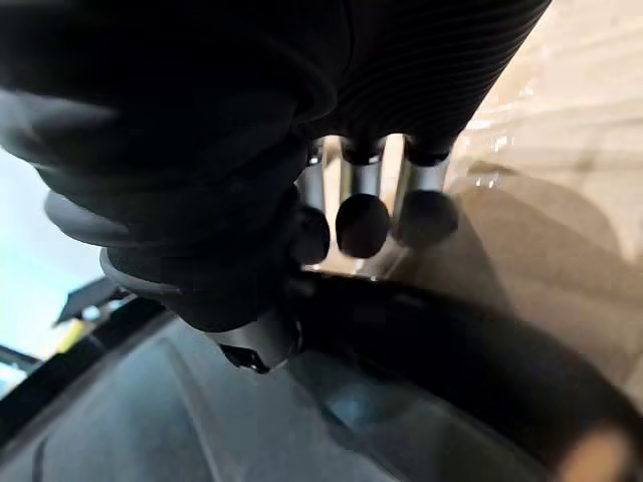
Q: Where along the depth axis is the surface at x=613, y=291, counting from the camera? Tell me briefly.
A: The surface at x=613, y=291 appears at a camera distance of 113 millimetres.
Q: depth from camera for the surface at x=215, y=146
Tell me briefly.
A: Looking through the camera, the surface at x=215, y=146 is about 50 millimetres away.
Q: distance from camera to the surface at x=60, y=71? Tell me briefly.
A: The camera is separated from the surface at x=60, y=71 by 37 millimetres.
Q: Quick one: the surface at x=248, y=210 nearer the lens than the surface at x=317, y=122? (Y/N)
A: Y
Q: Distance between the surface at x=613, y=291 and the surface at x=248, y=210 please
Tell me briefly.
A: The surface at x=248, y=210 lies at a distance from the surface at x=613, y=291 of about 138 millimetres.
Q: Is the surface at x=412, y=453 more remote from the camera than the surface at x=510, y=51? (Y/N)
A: Y
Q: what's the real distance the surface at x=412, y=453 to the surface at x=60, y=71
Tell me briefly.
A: Measured point to point, the surface at x=412, y=453 and the surface at x=60, y=71 are 124 millimetres apart.
